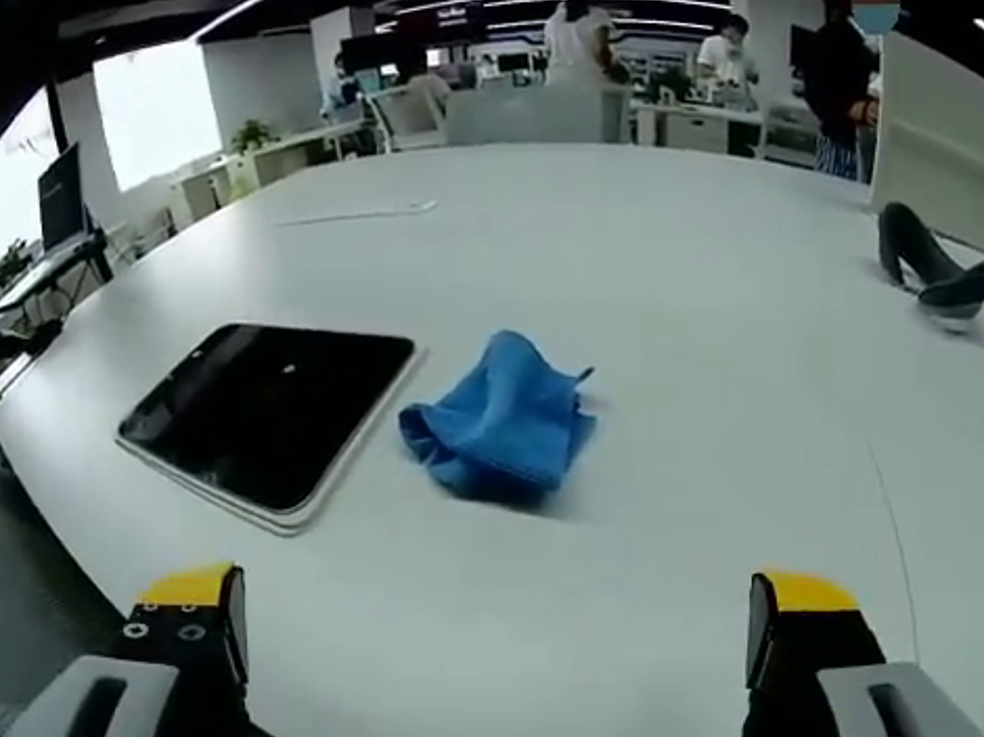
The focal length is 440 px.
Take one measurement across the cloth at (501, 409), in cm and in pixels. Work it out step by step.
Real size ~ 8.9 cm
Edge pixels: (457, 495), (534, 346)
Size in pixels = sqrt((534 - 457)**2 + (495 - 346)**2) = 168 px
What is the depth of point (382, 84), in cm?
304.1
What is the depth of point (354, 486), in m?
0.222
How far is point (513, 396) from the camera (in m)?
0.212
